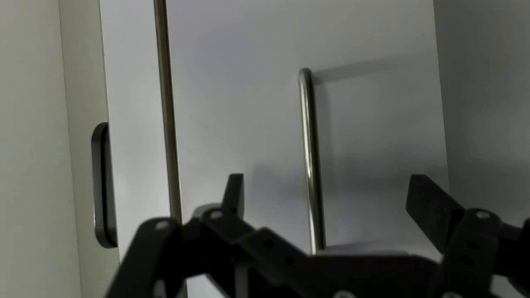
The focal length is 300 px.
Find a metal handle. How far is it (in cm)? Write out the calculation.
Pixel: (102, 170)
Opposite edges: (97, 125), (106, 247)
Size in pixels = sqrt((106 - 97)^2 + (247 - 125)^2) = 122 px
True size ≈ 17.3 cm
Depth = focal length * true size / size in pixels = 300 * 17.3 / 122 = 42.5 cm
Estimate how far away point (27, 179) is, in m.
0.669
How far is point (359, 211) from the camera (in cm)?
16.9
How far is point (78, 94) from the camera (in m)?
0.841
